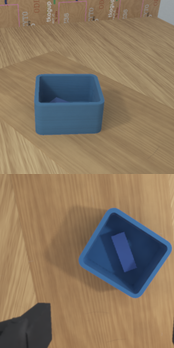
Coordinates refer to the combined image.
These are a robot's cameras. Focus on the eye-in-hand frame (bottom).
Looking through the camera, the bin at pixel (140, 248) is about 15.6 in away.
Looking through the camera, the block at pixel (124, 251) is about 15.0 in away.
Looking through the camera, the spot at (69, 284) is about 16.9 in away.
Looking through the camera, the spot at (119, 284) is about 14.0 in away.
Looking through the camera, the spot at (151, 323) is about 16.5 in away.
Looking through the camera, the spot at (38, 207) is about 16.3 in away.
